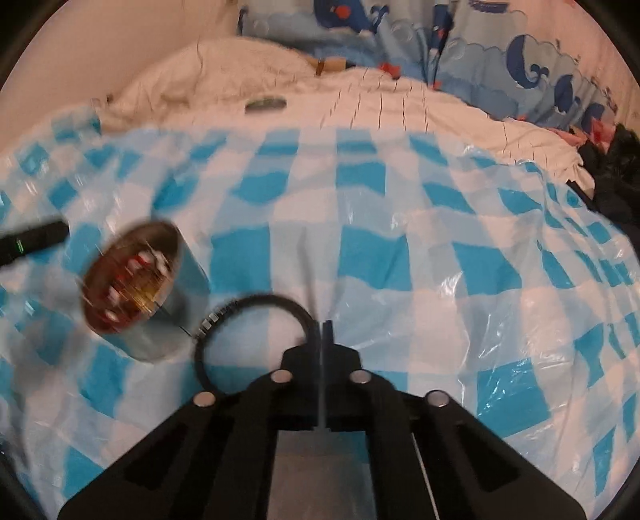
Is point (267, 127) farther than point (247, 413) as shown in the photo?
Yes

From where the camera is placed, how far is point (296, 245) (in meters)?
0.177

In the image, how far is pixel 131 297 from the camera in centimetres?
14.7

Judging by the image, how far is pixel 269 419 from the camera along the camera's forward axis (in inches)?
2.39

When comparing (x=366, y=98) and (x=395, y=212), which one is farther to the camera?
(x=366, y=98)

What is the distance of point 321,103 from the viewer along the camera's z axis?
0.494 m

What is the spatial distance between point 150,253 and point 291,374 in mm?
162

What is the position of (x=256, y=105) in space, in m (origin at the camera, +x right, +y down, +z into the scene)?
(-0.158, -0.397, 0.487)

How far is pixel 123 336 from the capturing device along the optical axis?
10.6cm

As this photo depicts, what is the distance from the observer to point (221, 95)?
543 mm

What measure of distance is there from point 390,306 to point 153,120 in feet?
2.367

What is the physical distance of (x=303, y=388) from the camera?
7.9cm

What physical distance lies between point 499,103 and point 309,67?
2.109 feet

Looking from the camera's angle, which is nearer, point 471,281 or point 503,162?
point 471,281

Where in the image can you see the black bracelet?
(256, 320)

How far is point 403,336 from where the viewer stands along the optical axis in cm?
12.8

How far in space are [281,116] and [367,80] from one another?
369 mm

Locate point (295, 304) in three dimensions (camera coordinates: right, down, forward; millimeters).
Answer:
(-17, 23, 156)
